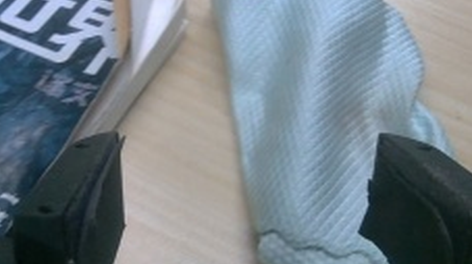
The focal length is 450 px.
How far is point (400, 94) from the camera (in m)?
0.185
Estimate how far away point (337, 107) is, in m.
0.173
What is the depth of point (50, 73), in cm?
18.7
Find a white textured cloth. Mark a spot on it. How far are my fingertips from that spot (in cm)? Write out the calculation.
Where the fingertips would meet: at (240, 159), depth: about 11.2 cm
White textured cloth: at (321, 46), depth: about 17.6 cm
Forward = object depth - fingertip depth = 17.6 - 11.2 = 6.4 cm
Right of the fingertips: about 3.6 cm
Down from the fingertips: about -4.0 cm
Straight-line distance = sqrt(forward^2 + right^2 + down^2) = sqrt(6.4^2 + 3.6^2 + (-4.0)^2) = 8.4 cm
